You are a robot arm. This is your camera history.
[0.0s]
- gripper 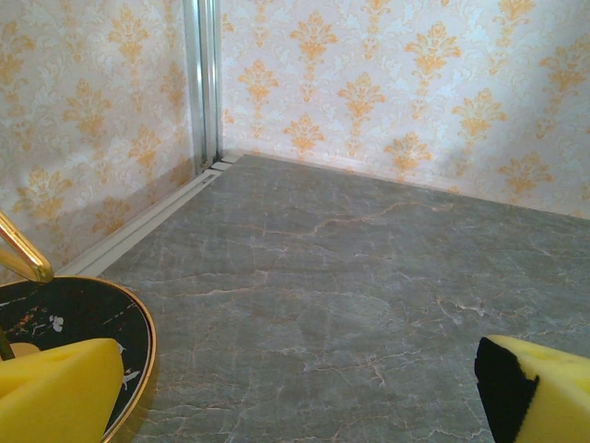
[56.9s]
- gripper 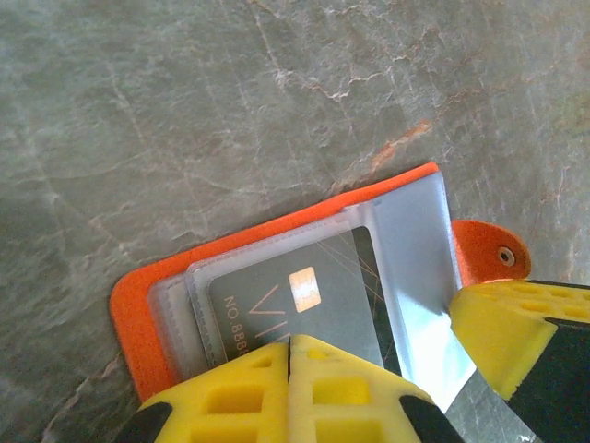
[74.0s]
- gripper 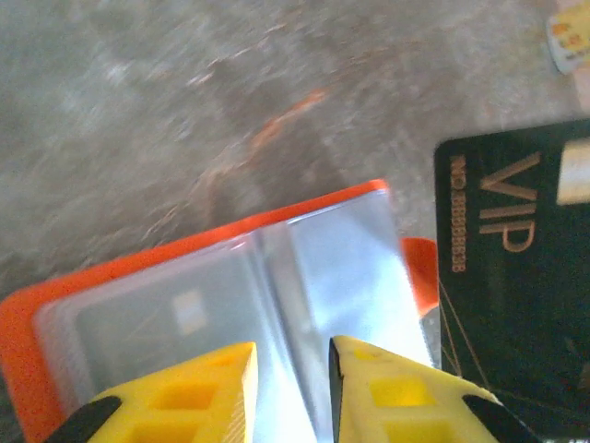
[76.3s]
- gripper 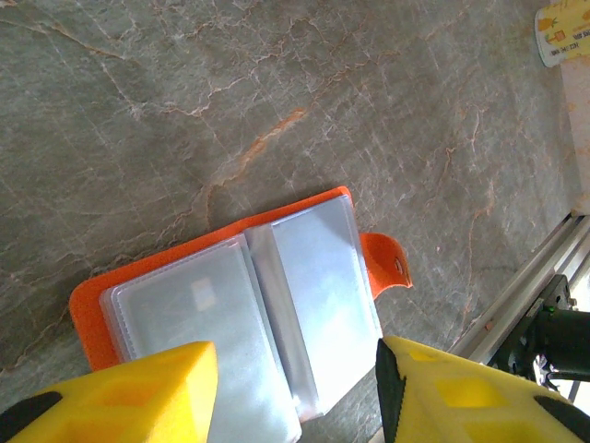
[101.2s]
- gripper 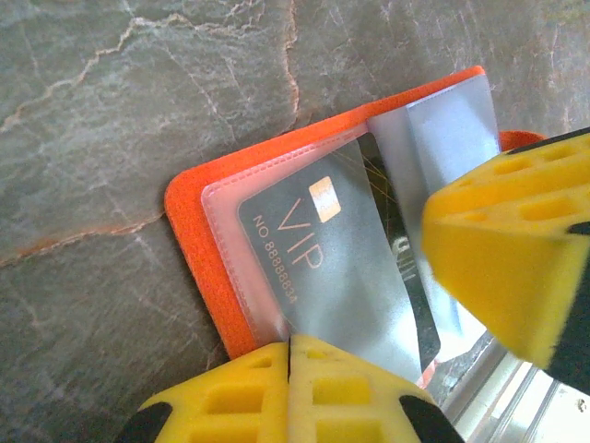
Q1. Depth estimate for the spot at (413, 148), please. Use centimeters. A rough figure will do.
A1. 12

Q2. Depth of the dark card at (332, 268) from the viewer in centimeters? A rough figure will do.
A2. 10

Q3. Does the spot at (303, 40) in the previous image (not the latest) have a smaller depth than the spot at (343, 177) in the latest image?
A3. Nope

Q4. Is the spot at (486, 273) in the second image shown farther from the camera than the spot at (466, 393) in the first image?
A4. Nope

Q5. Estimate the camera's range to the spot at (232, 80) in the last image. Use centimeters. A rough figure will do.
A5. 9

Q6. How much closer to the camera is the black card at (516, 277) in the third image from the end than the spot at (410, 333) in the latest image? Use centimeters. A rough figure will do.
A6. 4

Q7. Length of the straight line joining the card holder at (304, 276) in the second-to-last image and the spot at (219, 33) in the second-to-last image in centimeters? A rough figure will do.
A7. 12

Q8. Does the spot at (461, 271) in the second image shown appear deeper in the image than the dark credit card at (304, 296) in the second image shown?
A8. Yep

